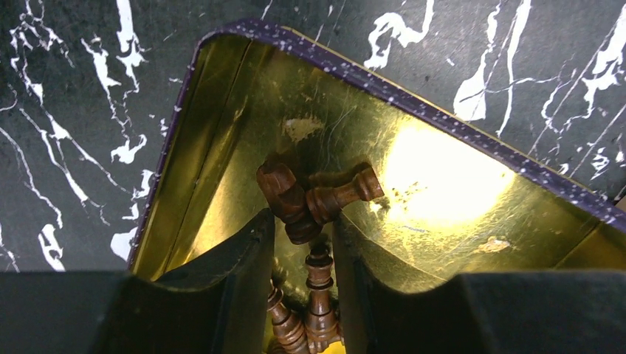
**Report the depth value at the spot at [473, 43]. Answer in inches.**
4.7 inches

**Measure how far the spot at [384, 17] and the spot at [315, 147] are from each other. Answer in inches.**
2.2 inches

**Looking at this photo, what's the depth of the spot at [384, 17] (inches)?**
4.7 inches

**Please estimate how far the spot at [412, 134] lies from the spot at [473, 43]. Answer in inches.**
1.6 inches

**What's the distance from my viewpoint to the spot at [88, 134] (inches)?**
6.1 inches

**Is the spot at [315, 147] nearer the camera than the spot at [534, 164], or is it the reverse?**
the spot at [534, 164]

